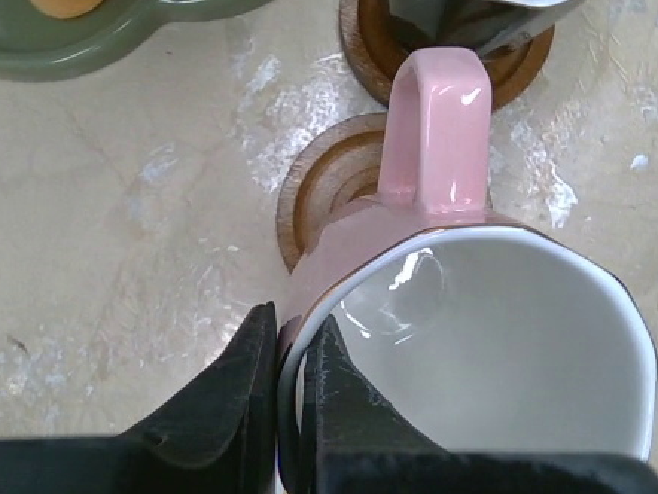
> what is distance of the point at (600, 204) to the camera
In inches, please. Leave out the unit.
12.1
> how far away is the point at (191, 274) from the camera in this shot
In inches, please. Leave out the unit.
11.8
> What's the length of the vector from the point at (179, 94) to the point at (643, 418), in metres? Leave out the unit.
0.252
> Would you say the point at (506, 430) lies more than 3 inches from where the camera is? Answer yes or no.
Yes.
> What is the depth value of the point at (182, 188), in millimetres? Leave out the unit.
298
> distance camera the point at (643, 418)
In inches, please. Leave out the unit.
4.9
